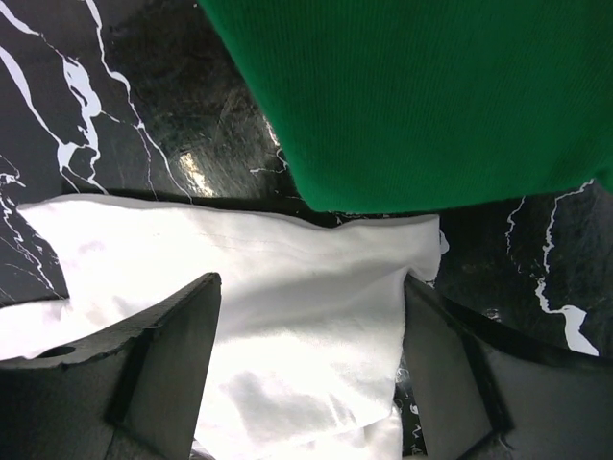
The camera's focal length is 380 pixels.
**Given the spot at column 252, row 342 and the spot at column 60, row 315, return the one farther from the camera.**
spot at column 60, row 315

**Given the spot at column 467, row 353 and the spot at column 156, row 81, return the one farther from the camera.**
spot at column 156, row 81

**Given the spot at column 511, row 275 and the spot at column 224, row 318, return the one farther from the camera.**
spot at column 224, row 318

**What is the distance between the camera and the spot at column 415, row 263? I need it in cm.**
13.8

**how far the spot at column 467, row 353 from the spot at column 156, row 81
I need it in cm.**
12.7

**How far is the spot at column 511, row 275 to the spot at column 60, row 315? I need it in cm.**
24.7

